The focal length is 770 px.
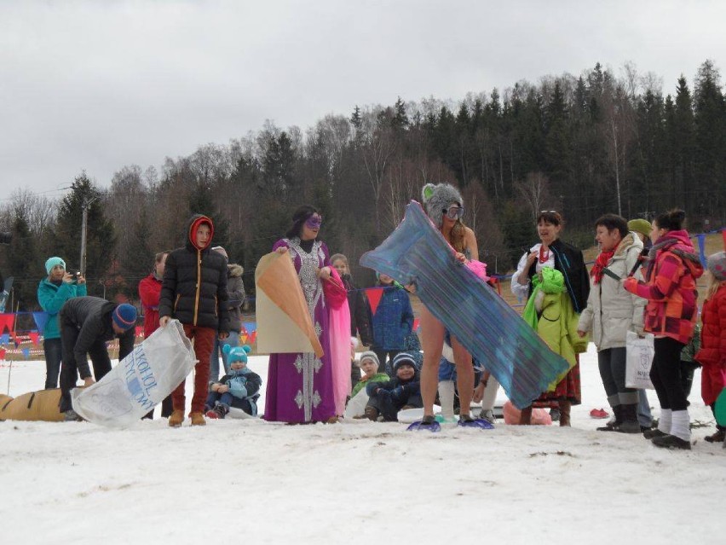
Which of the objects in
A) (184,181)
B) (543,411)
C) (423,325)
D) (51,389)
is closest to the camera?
(423,325)

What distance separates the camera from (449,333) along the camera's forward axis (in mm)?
5957

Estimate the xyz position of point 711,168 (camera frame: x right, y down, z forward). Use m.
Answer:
(24.67, -7.37, 54.50)

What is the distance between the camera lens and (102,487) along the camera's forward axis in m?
4.19

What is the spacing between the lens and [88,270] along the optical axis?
1866 inches

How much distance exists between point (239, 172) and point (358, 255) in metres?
20.6

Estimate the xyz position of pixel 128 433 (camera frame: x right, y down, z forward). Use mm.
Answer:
(-1851, 1270, 6062)

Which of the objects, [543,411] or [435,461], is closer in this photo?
[435,461]

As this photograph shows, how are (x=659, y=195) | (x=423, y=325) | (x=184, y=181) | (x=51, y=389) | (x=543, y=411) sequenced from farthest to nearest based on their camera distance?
(x=184, y=181) > (x=659, y=195) > (x=51, y=389) > (x=543, y=411) > (x=423, y=325)

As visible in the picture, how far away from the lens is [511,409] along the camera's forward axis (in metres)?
6.70

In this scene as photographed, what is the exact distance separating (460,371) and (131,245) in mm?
44302

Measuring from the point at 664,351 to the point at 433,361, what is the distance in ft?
5.40

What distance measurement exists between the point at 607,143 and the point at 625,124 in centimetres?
248

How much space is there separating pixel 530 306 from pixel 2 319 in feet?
57.9

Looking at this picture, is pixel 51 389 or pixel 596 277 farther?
pixel 51 389

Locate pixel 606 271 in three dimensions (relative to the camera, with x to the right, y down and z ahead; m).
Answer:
(1.88, -0.01, 5.95)

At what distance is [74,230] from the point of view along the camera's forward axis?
1961 inches

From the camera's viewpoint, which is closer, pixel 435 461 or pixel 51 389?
pixel 435 461

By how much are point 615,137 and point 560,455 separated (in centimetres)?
5407

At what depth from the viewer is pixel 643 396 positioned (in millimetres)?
6586

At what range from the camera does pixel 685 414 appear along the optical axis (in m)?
5.03

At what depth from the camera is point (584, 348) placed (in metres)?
6.35

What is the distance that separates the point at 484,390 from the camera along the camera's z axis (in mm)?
6777
